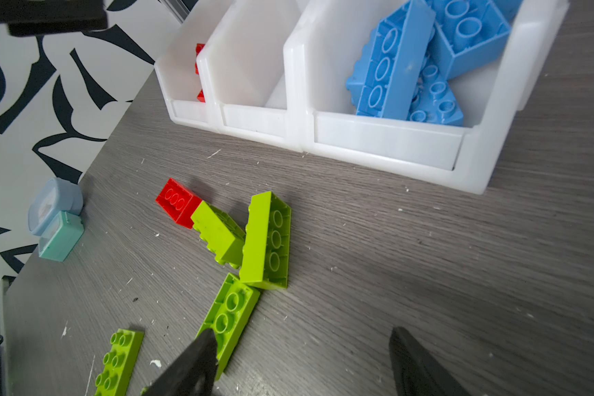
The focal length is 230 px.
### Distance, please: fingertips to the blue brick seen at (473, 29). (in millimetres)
Approx. 190 millimetres.

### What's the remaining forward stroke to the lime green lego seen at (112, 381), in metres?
Approx. 0.059 metres.

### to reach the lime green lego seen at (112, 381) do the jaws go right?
No.

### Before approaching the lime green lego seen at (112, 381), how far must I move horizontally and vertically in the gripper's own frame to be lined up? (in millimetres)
Left 171 millimetres, down 138 millimetres.

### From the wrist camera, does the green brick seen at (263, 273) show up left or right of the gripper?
Left.

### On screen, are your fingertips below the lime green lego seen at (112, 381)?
No.

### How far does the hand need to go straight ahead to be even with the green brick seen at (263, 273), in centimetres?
Approx. 5.6 centimetres.

